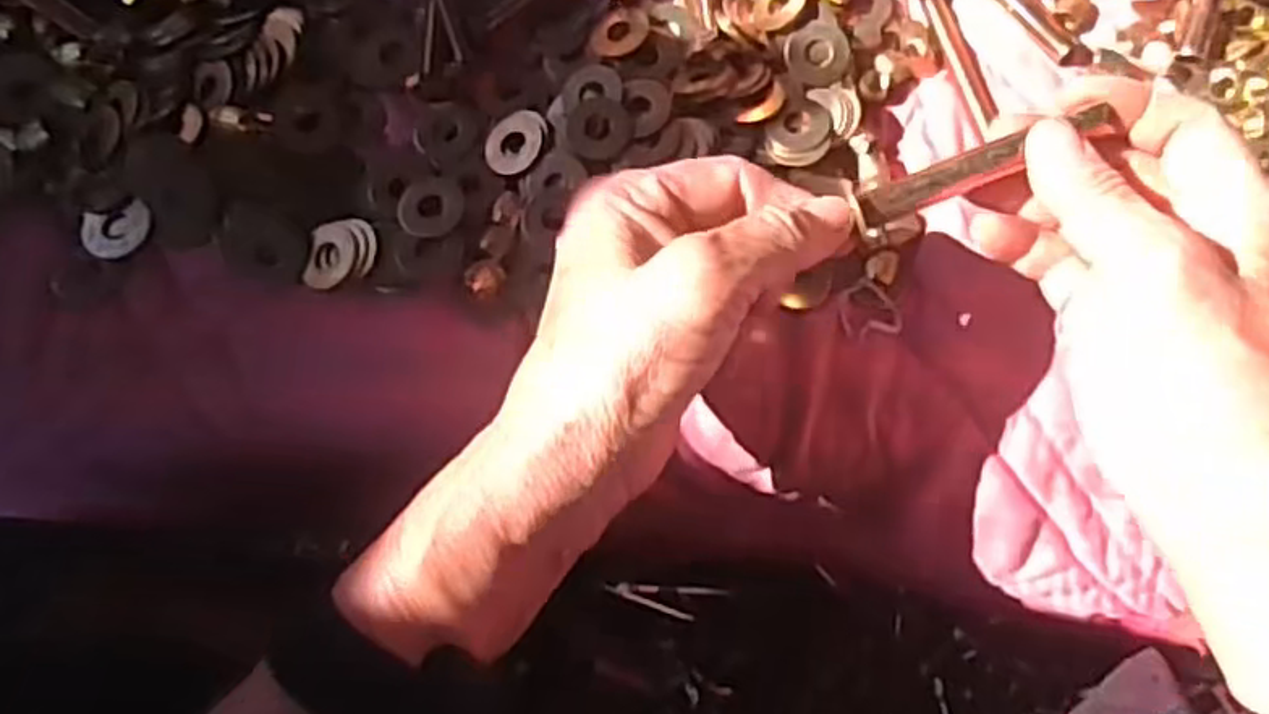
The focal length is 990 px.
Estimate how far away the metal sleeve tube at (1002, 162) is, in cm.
30.2
